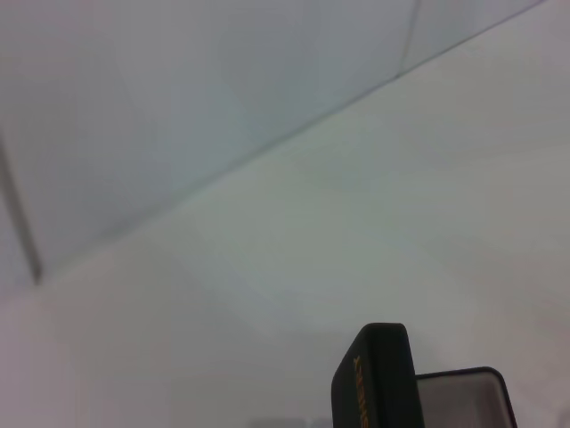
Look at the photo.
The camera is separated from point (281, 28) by 420 mm.
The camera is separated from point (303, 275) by 412 mm.
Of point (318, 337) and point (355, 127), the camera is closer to point (318, 337).
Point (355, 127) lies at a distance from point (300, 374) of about 271 mm.
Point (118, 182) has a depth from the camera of 396 mm.
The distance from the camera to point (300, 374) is 357 mm.
